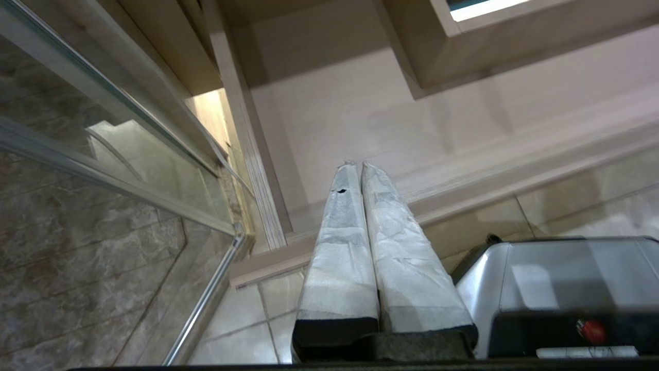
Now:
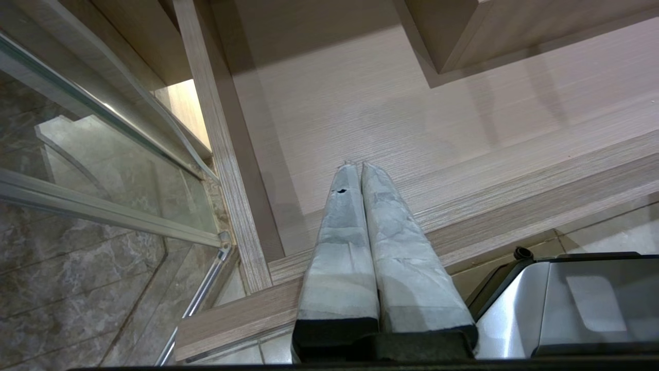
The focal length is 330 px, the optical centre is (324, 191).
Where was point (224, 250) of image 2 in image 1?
[238, 239]
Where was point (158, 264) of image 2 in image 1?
[179, 251]
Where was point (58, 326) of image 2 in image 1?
[93, 304]
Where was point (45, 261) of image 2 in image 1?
[80, 248]
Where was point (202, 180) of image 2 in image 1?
[218, 178]
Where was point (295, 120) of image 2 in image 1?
[302, 126]
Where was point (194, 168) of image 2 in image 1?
[212, 167]
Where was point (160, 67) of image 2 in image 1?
[189, 81]
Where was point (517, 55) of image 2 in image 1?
[486, 73]
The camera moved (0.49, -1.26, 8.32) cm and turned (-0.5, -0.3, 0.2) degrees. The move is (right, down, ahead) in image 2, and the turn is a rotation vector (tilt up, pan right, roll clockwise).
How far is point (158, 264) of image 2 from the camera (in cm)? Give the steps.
In image 1: (179, 251)
Lens distortion: small
Corrected for the turn = (179, 251) rotated by (0.5, 0.3, -0.2) degrees = (181, 248)
Shift in x = 181 - 158 = 23 px
Pixels from centre = 181 - 324 = -143 px
Depth = (focal length * move right - pixels from centre * move ahead) / shift = (330 * 0.49 - (-143) * 8.32) / 23 = (161.7 - (-1189.76)) / 23 = 1351.46 / 23 = 58.8 cm
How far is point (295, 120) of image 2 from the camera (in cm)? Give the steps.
In image 1: (302, 126)
Lens distortion: small
Corrected for the turn = (302, 126) rotated by (0.5, 0.3, -0.2) degrees = (303, 123)
Shift in x = 303 - 295 = 8 px, too small to triangulate
Depth ≈ 39.1 cm
